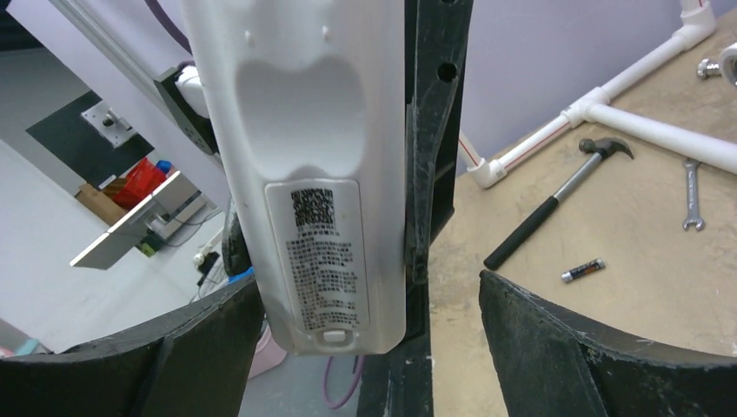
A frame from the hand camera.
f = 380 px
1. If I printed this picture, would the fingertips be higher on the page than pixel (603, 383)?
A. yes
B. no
A
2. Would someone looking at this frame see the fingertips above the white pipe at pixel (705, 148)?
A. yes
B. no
B
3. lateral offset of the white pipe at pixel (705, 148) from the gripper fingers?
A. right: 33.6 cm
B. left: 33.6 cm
A
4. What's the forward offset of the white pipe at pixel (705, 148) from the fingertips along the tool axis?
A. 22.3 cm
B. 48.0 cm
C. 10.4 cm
A
